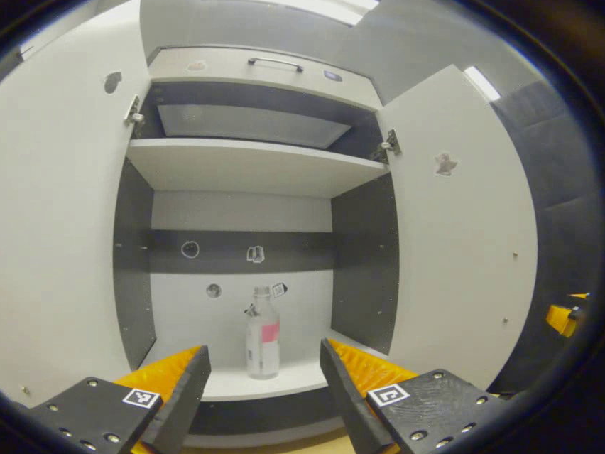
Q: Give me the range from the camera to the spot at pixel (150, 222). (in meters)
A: It's 0.492 meters away.
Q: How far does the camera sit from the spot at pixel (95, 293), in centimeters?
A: 17.7 centimeters.
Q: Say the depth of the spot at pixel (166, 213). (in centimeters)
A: It's roughly 51.3 centimeters from the lens.
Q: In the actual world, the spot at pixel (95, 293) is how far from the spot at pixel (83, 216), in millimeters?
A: 111 millimeters or so.
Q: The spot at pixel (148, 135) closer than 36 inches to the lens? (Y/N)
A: Y
